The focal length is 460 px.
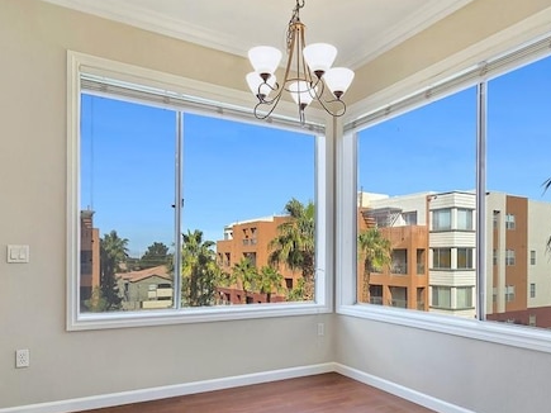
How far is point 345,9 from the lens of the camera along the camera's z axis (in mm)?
3536

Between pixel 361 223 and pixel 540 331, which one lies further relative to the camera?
pixel 361 223

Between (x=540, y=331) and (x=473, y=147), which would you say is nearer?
(x=540, y=331)

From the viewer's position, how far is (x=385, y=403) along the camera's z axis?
135 inches

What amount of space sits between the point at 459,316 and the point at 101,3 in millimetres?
3508

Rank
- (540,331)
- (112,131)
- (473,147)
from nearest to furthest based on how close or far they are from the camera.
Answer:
(540,331)
(473,147)
(112,131)

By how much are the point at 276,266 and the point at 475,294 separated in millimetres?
1921

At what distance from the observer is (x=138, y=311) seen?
381 centimetres

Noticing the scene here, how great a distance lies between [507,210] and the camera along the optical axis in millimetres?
2959

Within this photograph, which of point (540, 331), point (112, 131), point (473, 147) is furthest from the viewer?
point (112, 131)

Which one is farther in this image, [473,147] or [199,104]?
[199,104]

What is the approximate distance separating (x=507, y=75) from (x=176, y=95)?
2.57 metres

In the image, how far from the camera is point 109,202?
3.79 metres

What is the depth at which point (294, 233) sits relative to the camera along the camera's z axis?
14.9 feet

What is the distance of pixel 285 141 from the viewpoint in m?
4.57

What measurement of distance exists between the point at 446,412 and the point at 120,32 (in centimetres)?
374

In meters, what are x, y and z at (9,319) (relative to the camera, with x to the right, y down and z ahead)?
(-1.78, 0.77, 3.28)

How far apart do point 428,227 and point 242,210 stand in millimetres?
1700

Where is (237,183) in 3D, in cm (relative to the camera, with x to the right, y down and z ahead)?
(-34, -21, 433)

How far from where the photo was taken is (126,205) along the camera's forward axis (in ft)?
12.6

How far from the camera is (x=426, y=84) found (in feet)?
11.5

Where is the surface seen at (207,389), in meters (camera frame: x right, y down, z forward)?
(-0.57, 1.54, 3.86)

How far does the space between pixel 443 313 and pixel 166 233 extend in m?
2.35
